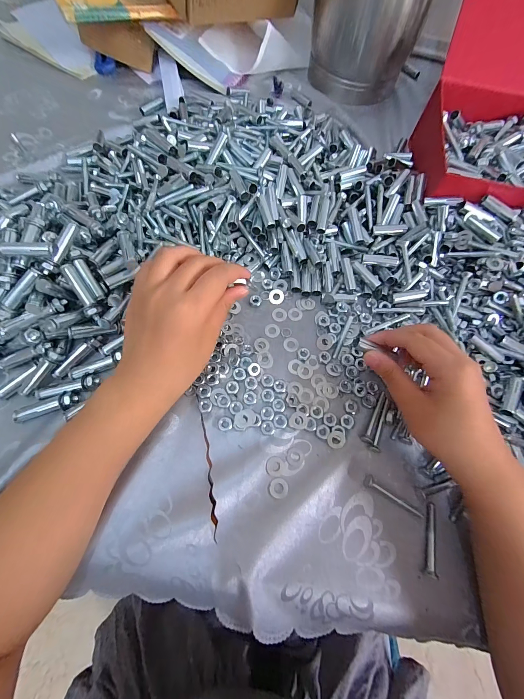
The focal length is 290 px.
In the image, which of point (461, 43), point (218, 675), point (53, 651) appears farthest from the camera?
point (53, 651)

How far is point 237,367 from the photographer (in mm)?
295

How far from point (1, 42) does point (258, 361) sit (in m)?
0.683

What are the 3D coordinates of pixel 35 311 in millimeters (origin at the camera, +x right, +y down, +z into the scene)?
(-207, -35, 267)

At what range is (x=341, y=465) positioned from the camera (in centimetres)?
27.0

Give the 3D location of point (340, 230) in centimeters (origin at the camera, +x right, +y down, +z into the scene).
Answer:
(9.5, -14.5, 35.5)

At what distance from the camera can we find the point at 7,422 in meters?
0.265

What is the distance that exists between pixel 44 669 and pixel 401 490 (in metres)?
1.094

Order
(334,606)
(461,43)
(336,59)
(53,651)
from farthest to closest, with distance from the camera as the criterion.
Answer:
(53,651) > (336,59) > (461,43) > (334,606)

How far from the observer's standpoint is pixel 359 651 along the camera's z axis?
32.0cm

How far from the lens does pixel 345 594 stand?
236mm

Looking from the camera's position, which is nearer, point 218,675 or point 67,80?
point 218,675

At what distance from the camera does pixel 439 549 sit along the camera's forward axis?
25.3 cm

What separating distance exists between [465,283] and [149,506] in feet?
1.277

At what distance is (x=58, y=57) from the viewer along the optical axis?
0.465 m

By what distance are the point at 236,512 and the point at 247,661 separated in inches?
8.46

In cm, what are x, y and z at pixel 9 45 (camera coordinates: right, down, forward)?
(-40.9, -49.2, 47.2)

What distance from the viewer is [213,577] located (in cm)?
23.6

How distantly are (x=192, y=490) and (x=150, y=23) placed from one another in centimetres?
62.3

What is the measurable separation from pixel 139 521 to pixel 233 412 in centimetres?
11.8

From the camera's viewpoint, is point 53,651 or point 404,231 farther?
point 53,651

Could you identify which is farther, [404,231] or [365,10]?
[365,10]

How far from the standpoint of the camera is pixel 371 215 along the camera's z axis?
0.352 metres
